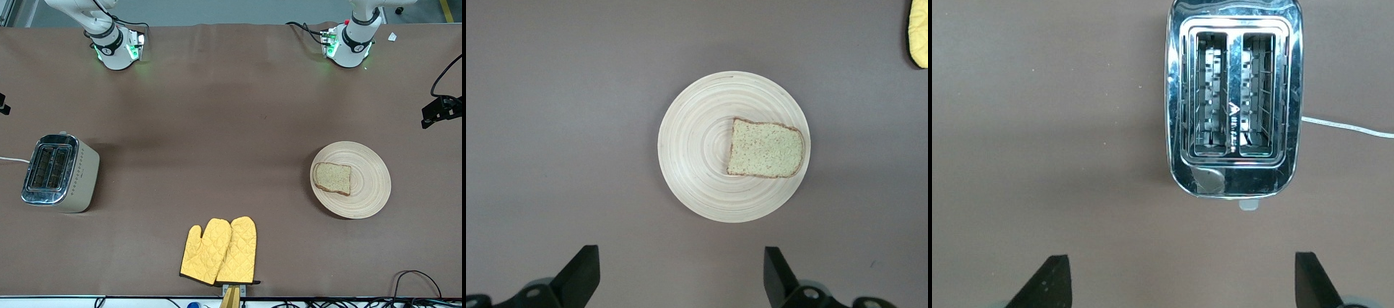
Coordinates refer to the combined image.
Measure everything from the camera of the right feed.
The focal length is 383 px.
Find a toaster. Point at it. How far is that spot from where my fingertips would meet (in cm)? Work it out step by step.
Where the fingertips would meet: pixel (1183, 260), depth ~ 16.4 cm
Toaster: pixel (1234, 91), depth ~ 42.3 cm
Ahead = object depth - fingertip depth = 42.3 - 16.4 = 25.9 cm
Right of the fingertips ~ 3.9 cm
Down from the fingertips ~ -9.4 cm
Straight-line distance = sqrt(ahead**2 + right**2 + down**2) = sqrt(25.9**2 + 3.9**2 + (-9.4)**2) = 27.8 cm
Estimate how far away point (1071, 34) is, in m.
0.60
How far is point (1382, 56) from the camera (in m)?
0.59
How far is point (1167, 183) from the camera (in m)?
0.63
